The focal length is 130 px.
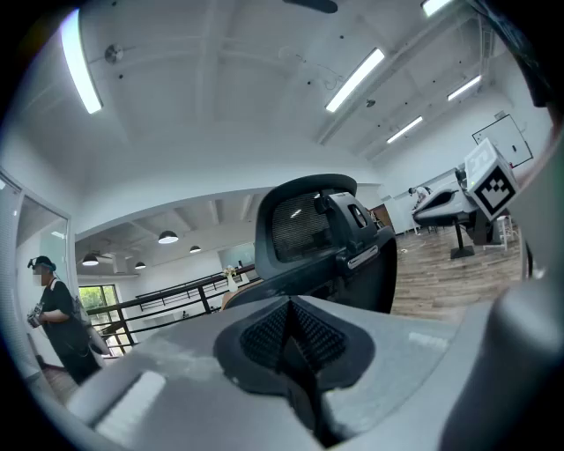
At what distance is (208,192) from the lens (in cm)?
184.0

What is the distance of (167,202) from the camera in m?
1.546

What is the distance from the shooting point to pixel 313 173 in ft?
9.393

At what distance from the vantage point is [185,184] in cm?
170.2
